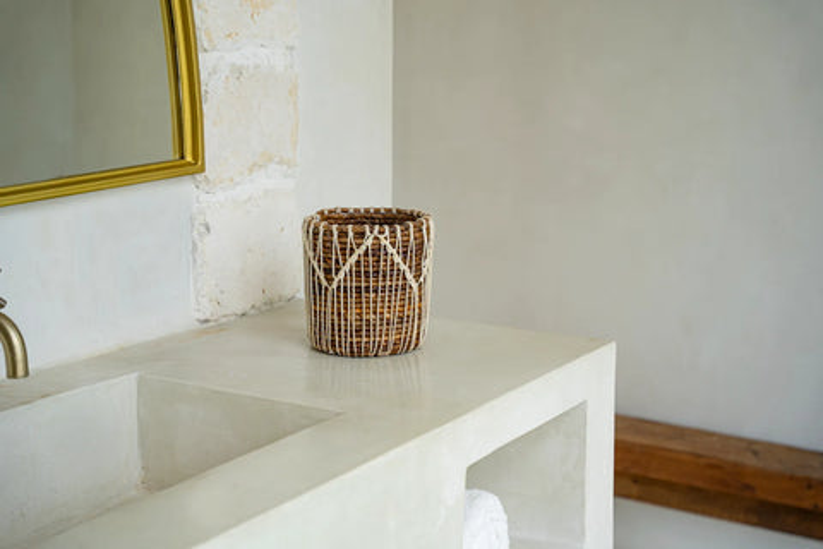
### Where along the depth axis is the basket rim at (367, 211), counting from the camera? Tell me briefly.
2.08 m from the camera.

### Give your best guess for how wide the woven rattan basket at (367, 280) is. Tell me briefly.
Around 0.15 m across.

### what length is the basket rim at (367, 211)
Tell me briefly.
That's around 0.16 m.

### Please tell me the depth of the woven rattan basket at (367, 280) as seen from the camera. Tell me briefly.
That's 1.92 m.

